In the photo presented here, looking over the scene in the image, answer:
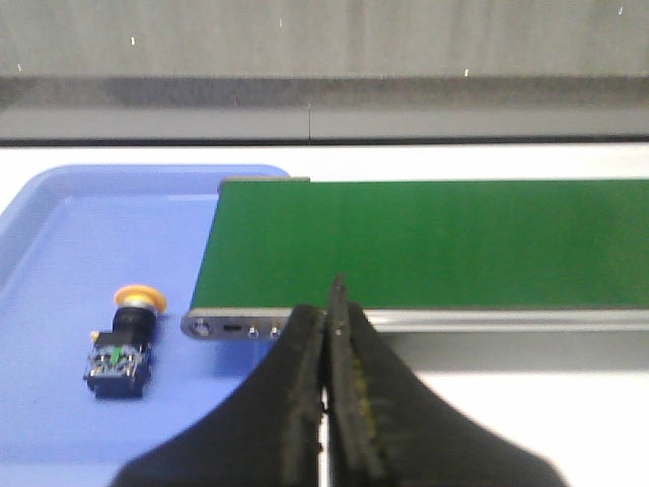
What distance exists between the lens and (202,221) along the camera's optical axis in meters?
0.491

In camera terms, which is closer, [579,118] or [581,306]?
[581,306]

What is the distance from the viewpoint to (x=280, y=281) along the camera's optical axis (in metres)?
0.341

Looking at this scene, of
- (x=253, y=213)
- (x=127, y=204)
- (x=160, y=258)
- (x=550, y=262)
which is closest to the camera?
(x=550, y=262)

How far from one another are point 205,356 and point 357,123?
0.343 metres

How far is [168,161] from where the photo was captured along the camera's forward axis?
58.1cm

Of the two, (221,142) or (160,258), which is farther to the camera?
(221,142)

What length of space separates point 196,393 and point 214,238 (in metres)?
0.110

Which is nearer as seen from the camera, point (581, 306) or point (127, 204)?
point (581, 306)

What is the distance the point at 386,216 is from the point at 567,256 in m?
0.133

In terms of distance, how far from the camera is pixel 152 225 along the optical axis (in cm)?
48.6

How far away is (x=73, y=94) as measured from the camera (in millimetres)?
563

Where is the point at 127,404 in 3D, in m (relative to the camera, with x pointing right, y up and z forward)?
(-0.135, -0.125, 0.341)

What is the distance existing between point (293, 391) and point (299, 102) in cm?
52.8

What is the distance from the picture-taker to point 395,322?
323 mm

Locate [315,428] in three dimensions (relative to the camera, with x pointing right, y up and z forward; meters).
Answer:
(-0.002, -0.033, 0.081)

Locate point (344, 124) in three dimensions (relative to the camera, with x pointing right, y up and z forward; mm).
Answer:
(23, 117, 601)

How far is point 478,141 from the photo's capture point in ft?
2.046

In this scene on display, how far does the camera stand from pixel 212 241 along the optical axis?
14.68 inches

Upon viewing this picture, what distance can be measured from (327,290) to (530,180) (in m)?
0.221

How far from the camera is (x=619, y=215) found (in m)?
0.398

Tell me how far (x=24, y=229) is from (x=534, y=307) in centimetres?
43.3

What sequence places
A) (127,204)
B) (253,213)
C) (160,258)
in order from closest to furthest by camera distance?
(253,213) → (160,258) → (127,204)
